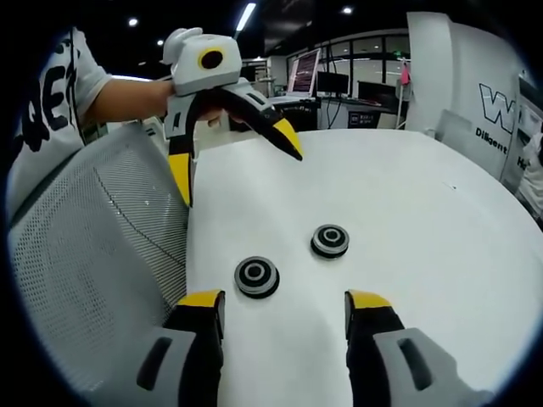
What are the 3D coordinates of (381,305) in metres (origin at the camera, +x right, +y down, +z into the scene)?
(0.054, 0.052, 0.075)

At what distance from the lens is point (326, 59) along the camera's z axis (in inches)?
123.20

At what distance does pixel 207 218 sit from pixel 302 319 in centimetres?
19.9

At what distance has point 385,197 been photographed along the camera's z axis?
277 millimetres

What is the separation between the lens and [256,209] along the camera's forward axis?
27.2 centimetres

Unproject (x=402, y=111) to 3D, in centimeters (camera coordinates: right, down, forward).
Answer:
(166.0, -131.8, 175.6)

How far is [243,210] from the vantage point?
0.270 meters

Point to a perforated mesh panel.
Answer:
[94,271]

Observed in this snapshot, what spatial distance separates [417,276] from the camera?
0.504ft

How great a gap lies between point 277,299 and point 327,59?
4.855 meters

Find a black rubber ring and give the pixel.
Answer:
(242, 278)

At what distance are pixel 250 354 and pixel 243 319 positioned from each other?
0.036 metres

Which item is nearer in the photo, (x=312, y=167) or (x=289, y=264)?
(x=289, y=264)

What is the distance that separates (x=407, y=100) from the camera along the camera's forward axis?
1588mm

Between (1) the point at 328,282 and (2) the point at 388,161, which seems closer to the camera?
(1) the point at 328,282

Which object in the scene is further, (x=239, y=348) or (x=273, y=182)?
(x=273, y=182)

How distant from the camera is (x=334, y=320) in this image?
136 mm

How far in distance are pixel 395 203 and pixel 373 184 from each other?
2.57 inches

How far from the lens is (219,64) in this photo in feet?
0.433
